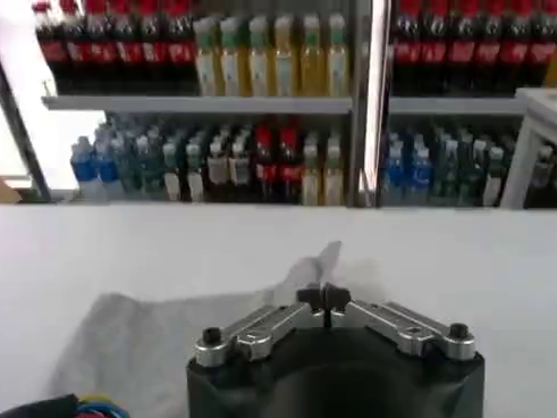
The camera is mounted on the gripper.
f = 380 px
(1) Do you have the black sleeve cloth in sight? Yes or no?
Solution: No
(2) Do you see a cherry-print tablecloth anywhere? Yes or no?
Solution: No
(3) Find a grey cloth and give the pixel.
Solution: x=161, y=324
